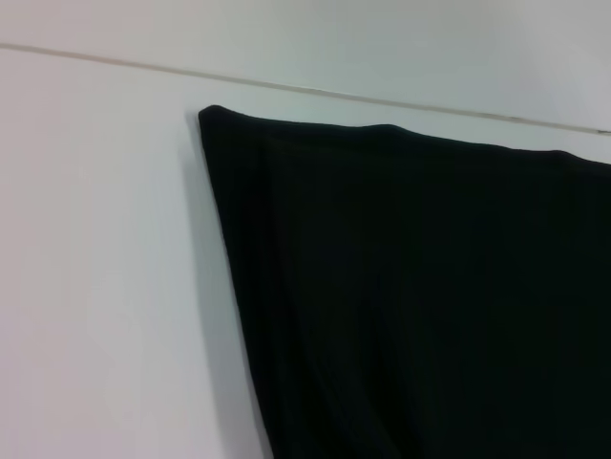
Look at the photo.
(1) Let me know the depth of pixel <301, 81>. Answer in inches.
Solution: 13.8in
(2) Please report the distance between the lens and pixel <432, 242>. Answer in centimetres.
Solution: 31.3cm
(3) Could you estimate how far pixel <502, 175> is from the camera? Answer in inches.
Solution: 14.9in
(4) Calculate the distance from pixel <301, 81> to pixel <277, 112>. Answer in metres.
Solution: 0.037m
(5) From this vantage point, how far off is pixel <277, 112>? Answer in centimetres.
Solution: 32.6cm
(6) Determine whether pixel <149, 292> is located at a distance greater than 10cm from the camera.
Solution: yes
